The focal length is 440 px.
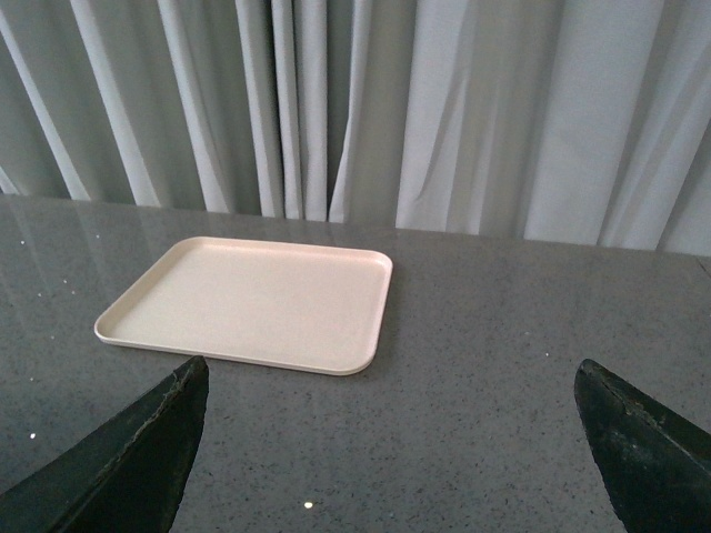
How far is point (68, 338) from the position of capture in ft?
1.56

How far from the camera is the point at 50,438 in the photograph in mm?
367

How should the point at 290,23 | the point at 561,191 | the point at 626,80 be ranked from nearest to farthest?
the point at 626,80, the point at 290,23, the point at 561,191

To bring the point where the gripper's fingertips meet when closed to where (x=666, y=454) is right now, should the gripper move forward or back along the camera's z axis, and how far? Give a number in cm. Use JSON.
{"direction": "back", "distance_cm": 2.7}

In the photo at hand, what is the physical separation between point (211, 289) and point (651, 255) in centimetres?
60.2

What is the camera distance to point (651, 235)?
1.962ft

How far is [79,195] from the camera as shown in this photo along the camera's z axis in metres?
0.80

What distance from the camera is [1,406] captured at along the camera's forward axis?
396mm

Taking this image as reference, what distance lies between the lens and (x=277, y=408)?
0.39m

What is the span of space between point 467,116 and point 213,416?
17.77 inches

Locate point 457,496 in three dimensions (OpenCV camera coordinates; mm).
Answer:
(74, 165, 321)

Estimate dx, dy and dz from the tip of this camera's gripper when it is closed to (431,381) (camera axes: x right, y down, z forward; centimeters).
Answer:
(6.4, 8.1, 31.8)

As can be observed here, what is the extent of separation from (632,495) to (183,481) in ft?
0.28

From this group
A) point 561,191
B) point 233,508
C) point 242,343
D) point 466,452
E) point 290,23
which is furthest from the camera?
point 561,191

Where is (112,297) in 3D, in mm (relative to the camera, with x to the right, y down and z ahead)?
(-300, 31, 542)

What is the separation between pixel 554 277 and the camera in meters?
0.57

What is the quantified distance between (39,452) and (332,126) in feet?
1.64

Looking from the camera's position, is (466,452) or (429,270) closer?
(466,452)

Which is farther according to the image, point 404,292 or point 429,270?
point 429,270

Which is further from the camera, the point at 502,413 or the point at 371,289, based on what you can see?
the point at 371,289

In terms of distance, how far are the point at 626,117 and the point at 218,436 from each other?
0.56 m

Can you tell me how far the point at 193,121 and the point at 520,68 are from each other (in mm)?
459

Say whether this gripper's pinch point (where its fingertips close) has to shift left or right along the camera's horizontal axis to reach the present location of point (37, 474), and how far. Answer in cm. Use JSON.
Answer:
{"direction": "left", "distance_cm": 5.5}

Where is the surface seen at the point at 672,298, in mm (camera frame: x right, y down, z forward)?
(384, 32, 531)

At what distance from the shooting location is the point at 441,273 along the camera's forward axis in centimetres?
58.1

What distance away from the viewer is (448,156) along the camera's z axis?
1.939 ft

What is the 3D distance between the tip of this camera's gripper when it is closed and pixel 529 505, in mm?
284
